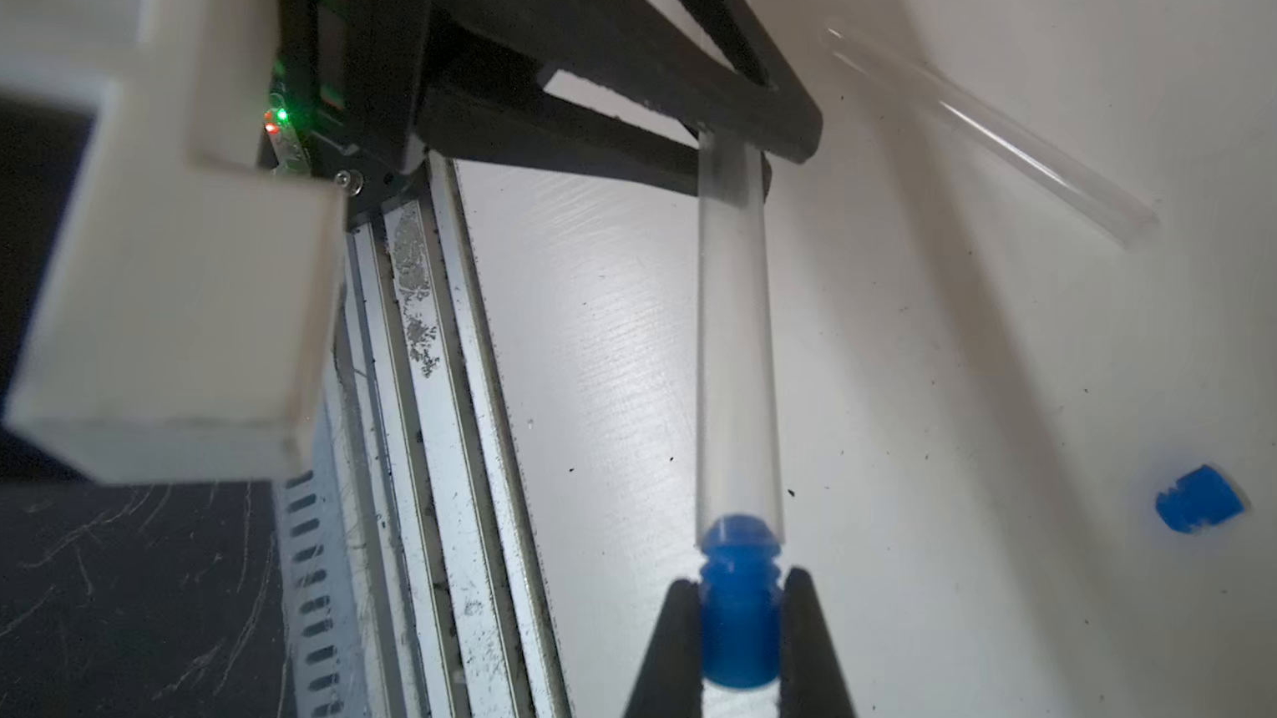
- The blue stopper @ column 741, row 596 is the target. Which way does the tube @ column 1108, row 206 have to move in the image to reach it, right or left?
- left
- Toward the blue stopper in the image: is the tube moved up or down?
- down
- Suppose the blue stopper doesn't move. Would the tube have to travel farther from the camera or closer to the camera to reach it?
- closer
